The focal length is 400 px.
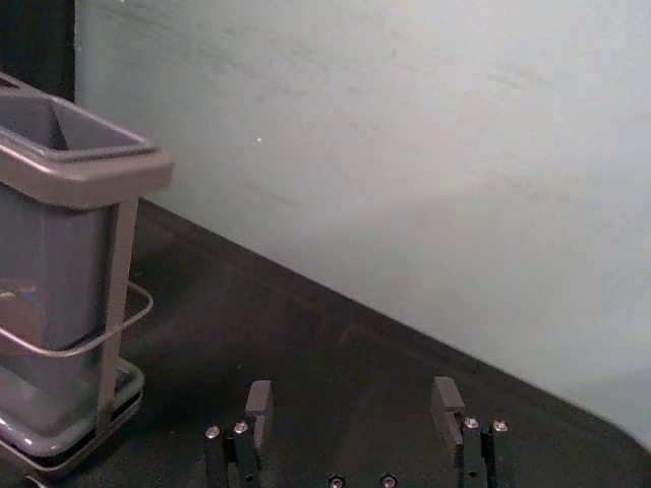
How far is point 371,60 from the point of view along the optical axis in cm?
62.6

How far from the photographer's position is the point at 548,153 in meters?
0.60

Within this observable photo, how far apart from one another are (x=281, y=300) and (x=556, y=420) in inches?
10.49

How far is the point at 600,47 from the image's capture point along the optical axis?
0.54m

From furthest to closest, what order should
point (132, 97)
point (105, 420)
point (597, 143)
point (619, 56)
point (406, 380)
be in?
point (132, 97), point (597, 143), point (619, 56), point (406, 380), point (105, 420)

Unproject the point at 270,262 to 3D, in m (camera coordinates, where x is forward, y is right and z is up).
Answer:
(0.429, -0.059, -0.019)

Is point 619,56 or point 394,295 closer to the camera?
point 619,56

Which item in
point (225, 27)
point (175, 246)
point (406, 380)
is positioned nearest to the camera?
point (406, 380)

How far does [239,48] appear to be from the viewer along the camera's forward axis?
26.83 inches

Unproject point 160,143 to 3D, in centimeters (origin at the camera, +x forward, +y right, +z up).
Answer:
(79.4, -32.8, 20.1)

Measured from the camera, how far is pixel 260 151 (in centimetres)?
73.6

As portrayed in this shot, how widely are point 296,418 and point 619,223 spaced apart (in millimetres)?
585

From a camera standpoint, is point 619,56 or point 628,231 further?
point 628,231

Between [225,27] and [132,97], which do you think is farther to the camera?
[132,97]

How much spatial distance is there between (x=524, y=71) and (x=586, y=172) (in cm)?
17.5

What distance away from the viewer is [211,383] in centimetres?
28.1

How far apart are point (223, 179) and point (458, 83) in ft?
1.48

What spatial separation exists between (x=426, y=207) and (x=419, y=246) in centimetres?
7.1

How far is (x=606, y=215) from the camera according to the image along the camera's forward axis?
601 mm

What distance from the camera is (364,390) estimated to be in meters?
0.32

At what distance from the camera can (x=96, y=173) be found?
136mm

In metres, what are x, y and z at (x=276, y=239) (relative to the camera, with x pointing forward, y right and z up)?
(0.791, -0.096, 0.011)

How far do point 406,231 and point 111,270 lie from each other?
1.906ft
